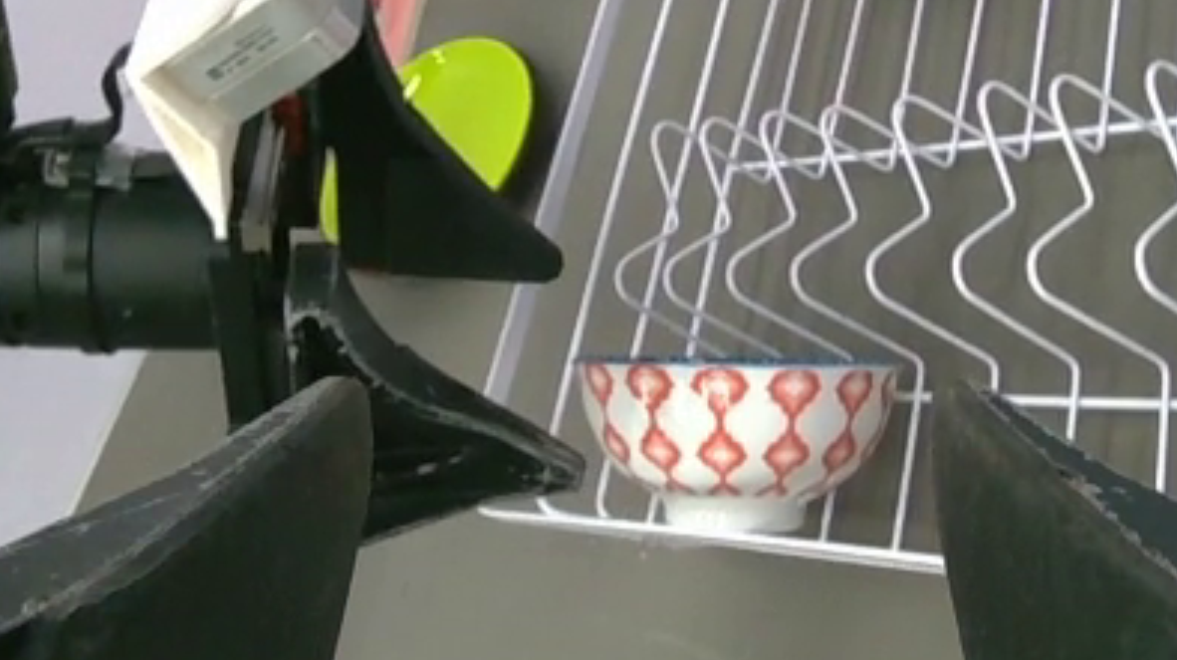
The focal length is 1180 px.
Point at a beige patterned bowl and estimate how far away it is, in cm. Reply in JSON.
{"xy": [733, 443], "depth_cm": 36.6}
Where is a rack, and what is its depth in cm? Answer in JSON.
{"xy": [1127, 171], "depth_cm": 45.1}
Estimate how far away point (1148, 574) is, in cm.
8.5
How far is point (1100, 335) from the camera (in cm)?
42.9
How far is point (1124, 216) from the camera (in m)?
0.444
